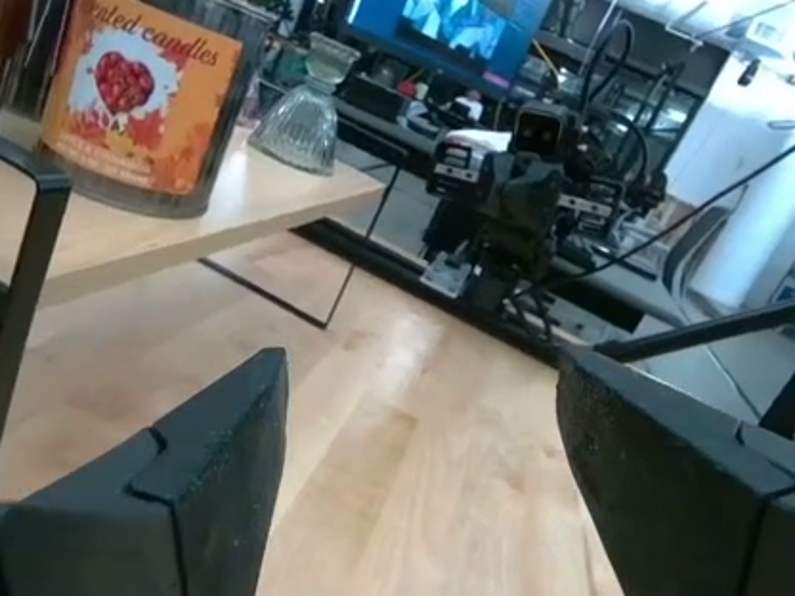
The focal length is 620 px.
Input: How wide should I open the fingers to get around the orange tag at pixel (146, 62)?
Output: Approx. 6.1 centimetres.
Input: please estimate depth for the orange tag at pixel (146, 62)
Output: Approx. 22.7 centimetres.
